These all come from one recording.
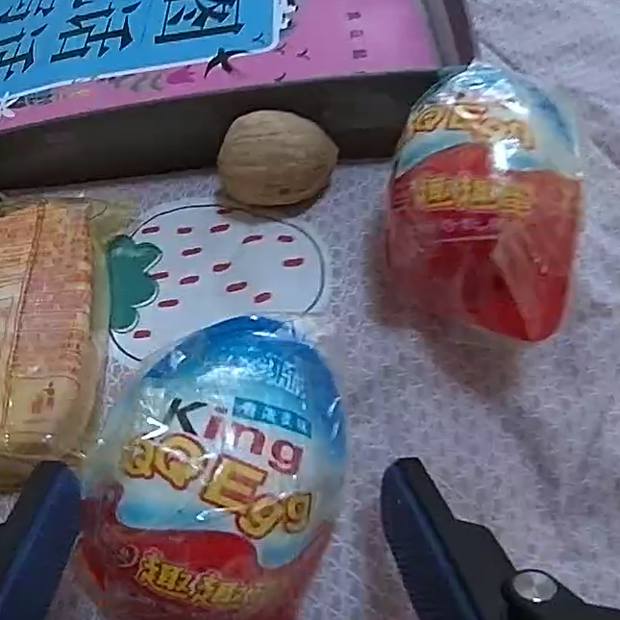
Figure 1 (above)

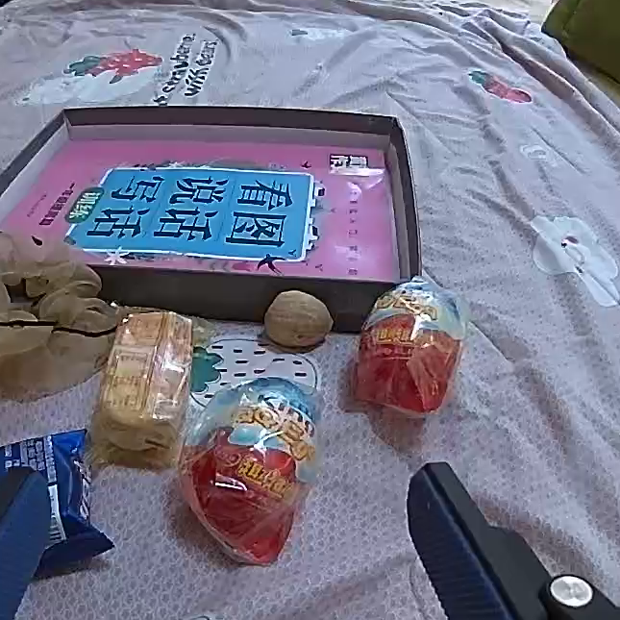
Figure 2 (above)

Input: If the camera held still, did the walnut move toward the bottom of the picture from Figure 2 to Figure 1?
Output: no
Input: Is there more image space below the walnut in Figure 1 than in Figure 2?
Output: yes
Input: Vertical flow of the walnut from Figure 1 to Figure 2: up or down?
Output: down
